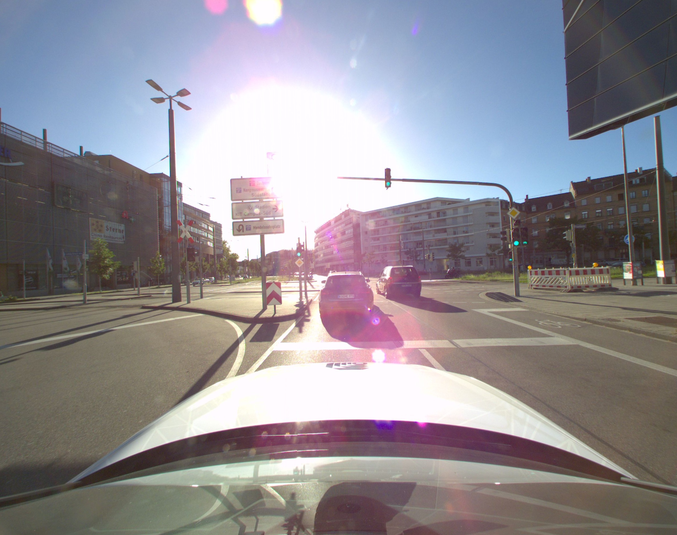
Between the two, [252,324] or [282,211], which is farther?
[282,211]

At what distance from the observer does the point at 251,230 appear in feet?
31.6

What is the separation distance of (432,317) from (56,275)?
5822cm

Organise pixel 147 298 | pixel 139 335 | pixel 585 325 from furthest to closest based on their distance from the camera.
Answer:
1. pixel 147 298
2. pixel 139 335
3. pixel 585 325

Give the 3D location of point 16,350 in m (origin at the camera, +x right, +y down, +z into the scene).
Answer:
(-7.72, 1.96, 5.97)

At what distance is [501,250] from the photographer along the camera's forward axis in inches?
2176

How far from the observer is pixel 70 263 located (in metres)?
41.7

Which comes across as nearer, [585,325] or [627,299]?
[585,325]

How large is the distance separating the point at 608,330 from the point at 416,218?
74.4 metres

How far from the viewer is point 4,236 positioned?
111 ft

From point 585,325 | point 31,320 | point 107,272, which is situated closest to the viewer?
point 585,325

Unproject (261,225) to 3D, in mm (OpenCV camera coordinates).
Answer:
(-3089, -1529, 9607)

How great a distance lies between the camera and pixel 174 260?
1486cm

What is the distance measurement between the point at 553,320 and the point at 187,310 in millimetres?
13877

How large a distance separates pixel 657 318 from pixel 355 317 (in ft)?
24.1

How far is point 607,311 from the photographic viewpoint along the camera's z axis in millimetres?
7141

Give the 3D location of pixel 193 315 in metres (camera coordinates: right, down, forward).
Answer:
(-6.08, 1.96, 10.26)

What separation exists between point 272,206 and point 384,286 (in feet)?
20.7

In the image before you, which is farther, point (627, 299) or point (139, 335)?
point (627, 299)

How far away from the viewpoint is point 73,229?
4247cm

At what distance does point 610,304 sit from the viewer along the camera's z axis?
26.8 ft

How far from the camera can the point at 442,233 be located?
7215cm

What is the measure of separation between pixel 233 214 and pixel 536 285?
15492 millimetres
